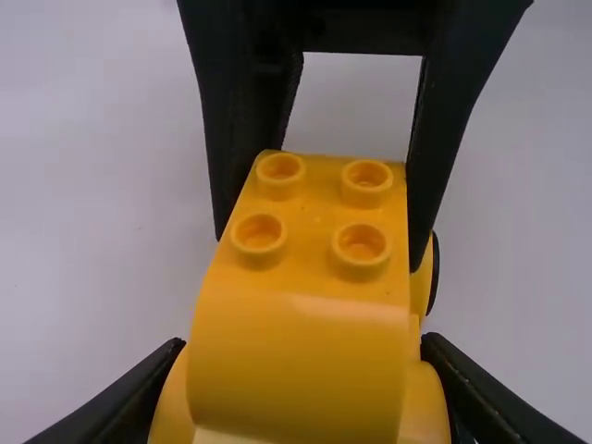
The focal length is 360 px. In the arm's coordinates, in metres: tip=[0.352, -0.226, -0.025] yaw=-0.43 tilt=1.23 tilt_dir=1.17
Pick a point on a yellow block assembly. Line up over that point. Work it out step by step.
Yellow block assembly: pixel (296, 365)
Going straight down, the gripper lands at: (305, 356)
Error right in the image: about 0.001 m
Error up in the image: about -0.019 m
Image right, in the arm's axes = (cos(yaw), sin(yaw)) = (cos(-0.43), sin(-0.43)) = (0.909, -0.417)
Image up, in the arm's axes = (-sin(yaw), cos(yaw)) = (0.417, 0.909)
Move = error right * image right + error up * image up = 0.001 * (0.909, -0.417) + (-0.019) * (0.417, 0.909) = (-0.007, -0.018) m
Target = tip + move = (0.352, -0.226) + (-0.007, -0.018) = (0.345, -0.244) m
Length of the move = sqrt((-0.007)^2 + (-0.018)^2) = 0.019 m
Lined up before moving (within 0.02 m)? 0.019 < 0.02, so yes
